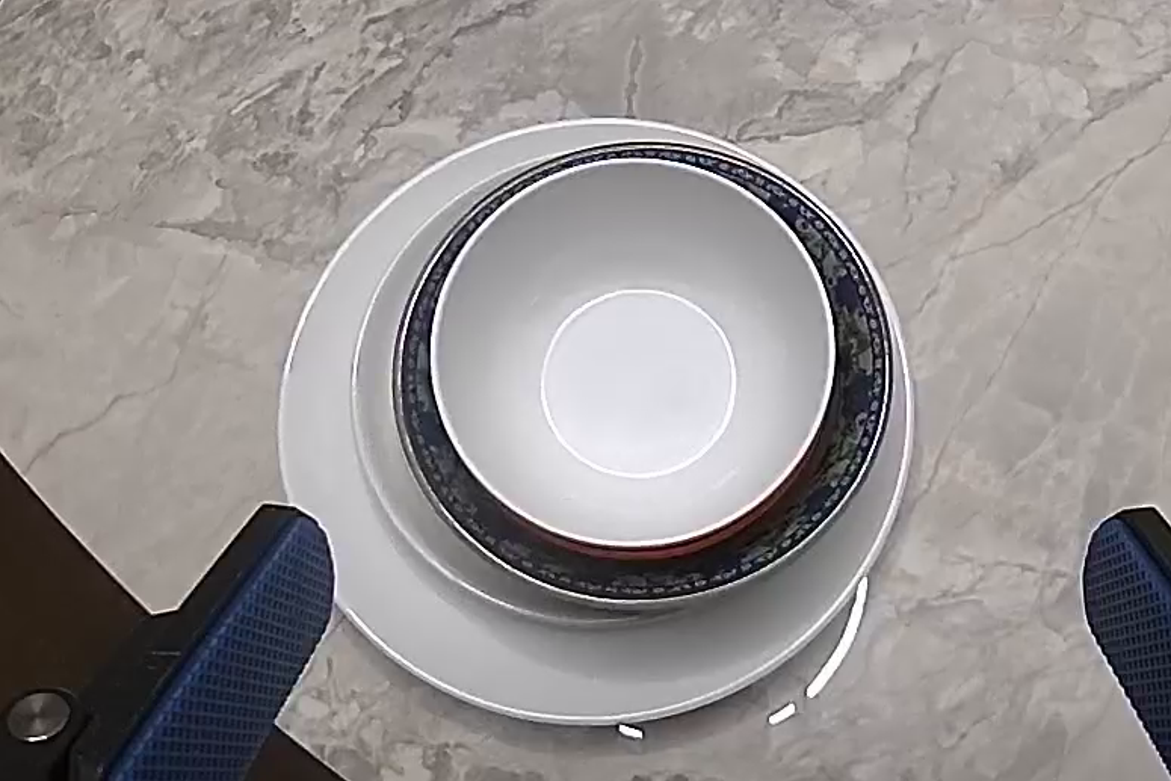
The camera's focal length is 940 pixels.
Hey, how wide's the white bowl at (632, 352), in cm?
around 11.2 centimeters
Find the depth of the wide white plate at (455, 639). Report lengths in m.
around 0.274 meters
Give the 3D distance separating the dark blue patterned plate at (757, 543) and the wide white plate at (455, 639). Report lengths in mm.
around 109 millimeters
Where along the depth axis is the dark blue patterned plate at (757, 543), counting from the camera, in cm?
around 24.6 centimeters
